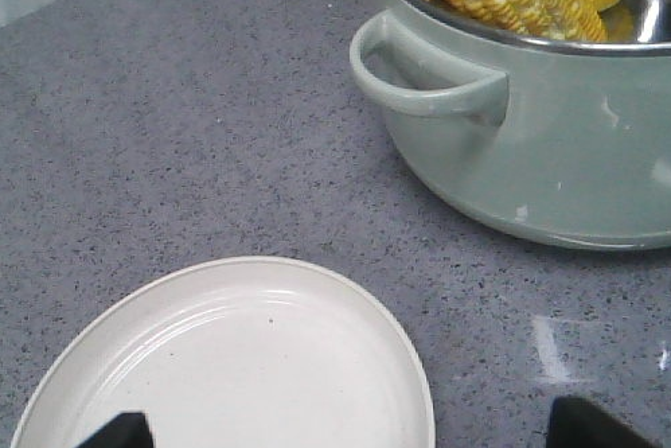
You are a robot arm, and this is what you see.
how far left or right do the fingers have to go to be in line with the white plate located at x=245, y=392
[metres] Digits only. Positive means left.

+0.049

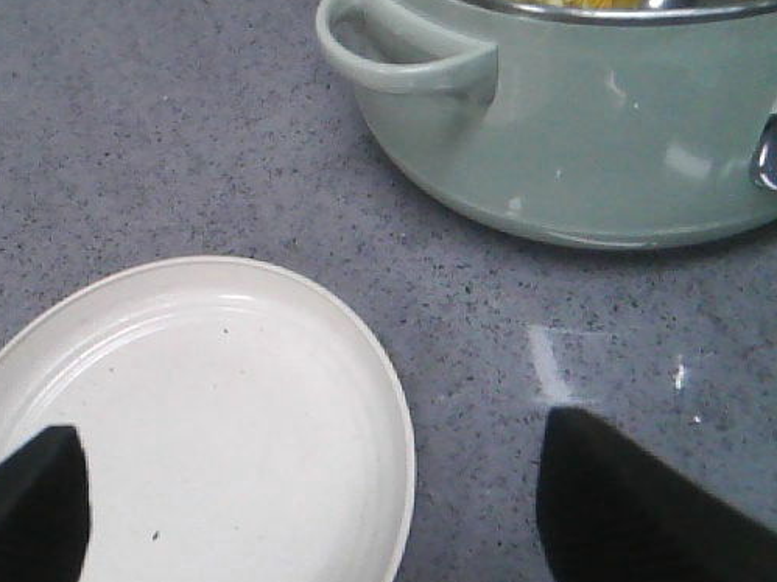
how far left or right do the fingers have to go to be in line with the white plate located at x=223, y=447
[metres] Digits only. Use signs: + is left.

+0.034

